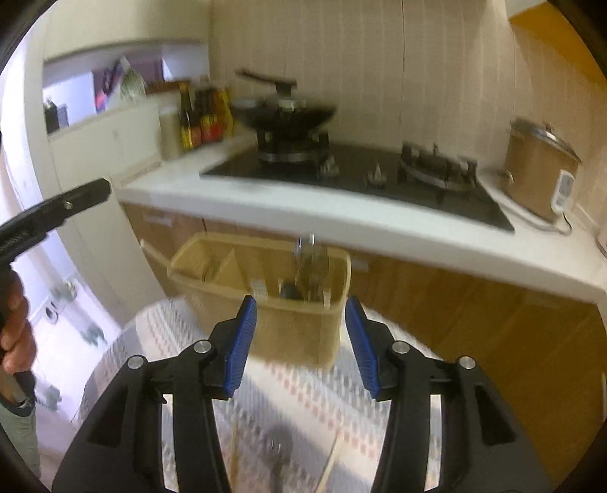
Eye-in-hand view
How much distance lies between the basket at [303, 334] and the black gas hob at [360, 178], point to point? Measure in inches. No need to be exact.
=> 15 inches
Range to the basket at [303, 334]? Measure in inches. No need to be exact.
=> 8 inches
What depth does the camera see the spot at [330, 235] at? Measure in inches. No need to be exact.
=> 15 inches
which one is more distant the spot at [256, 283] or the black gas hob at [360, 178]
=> the black gas hob at [360, 178]
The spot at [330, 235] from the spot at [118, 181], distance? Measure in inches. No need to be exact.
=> 27 inches
